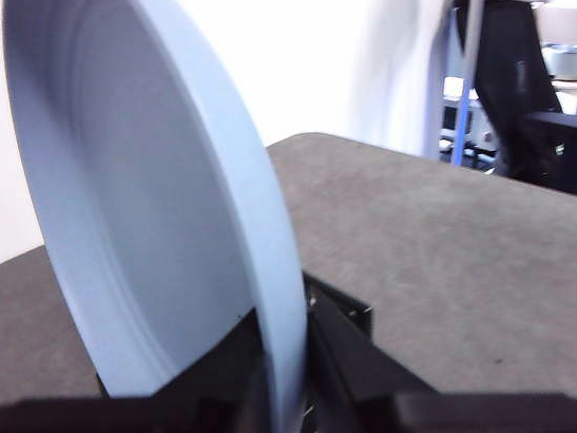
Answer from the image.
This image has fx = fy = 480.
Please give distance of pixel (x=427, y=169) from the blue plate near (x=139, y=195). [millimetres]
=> 661 mm.
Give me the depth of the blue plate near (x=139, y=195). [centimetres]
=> 19.0 cm.
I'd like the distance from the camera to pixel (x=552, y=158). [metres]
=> 1.256 m.
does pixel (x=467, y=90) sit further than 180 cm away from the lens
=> No.
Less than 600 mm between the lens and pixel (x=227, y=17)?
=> No.
